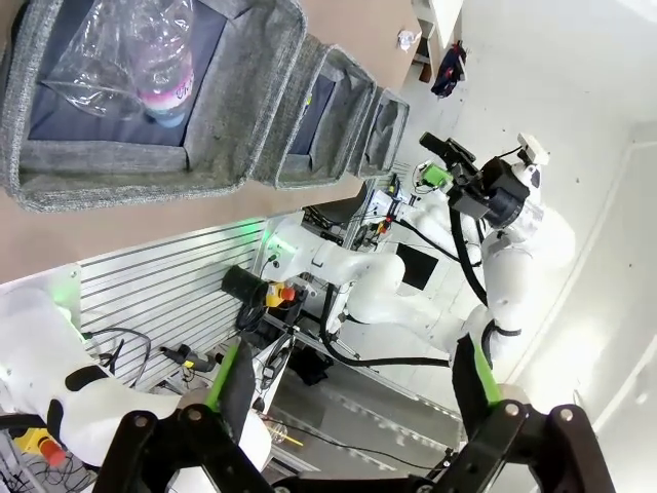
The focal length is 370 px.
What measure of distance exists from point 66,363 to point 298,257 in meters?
0.77

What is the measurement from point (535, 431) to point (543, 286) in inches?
150.36

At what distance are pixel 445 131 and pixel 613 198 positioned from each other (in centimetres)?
182.3

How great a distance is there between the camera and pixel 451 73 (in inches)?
93.79

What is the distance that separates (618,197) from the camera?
270.8cm

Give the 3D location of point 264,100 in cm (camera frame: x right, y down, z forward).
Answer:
(-7.5, -17.2, 39.1)

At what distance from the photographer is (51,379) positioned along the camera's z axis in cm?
31.5

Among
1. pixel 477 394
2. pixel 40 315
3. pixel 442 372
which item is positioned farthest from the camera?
pixel 442 372

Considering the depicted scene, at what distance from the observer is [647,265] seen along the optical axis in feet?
6.30

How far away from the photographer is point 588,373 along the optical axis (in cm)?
215.3

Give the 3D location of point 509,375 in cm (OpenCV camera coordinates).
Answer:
(193.6, 133.2, 357.6)

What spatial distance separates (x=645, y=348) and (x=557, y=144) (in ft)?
7.04

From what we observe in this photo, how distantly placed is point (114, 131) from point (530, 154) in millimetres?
527

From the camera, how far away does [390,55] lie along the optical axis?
89.1 cm

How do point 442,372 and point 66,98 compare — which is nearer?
point 66,98

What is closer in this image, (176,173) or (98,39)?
(98,39)

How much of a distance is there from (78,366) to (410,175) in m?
2.82

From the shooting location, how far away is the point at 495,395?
0.10 meters

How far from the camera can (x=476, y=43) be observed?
3.02 metres

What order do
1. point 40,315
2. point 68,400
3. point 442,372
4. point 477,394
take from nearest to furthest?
1. point 477,394
2. point 68,400
3. point 40,315
4. point 442,372

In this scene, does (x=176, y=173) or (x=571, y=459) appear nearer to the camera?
(x=571, y=459)

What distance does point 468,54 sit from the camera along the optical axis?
10.212ft

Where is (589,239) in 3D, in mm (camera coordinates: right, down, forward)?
(2515, -124, 3014)
